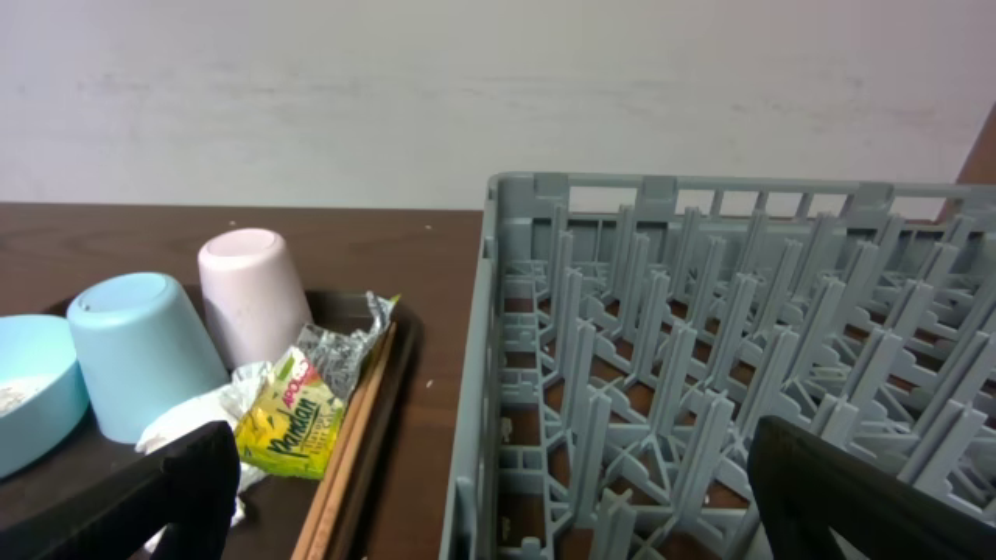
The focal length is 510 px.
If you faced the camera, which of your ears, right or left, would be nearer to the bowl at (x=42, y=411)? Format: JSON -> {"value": "right"}
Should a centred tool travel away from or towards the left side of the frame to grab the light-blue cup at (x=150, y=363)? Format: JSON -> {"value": "towards"}
